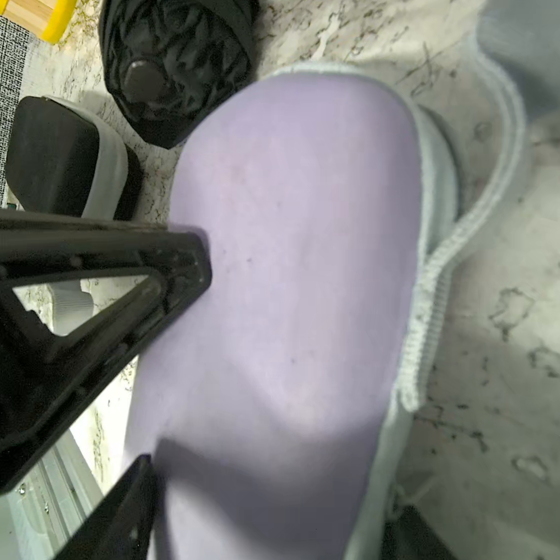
the 3d offset from hand to the sleeve located at column 287, row 305 in hand frame
[cm] Number only. Positive means right and down and forward.
(0.7, -4.9, 0.5)
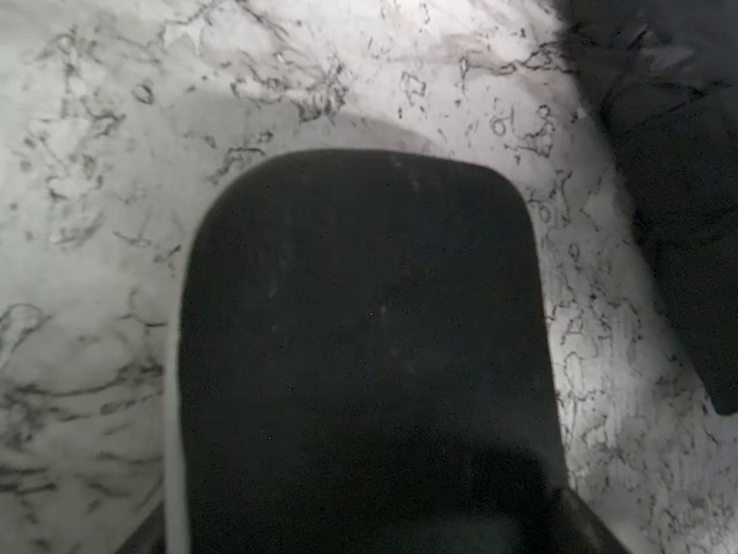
the 3d offset from hand to the closed black zippered sleeve located at column 716, row 147 in hand frame
[cm] Number only. Use signs: + is right and down and forward.
(10.3, -4.6, 7.4)
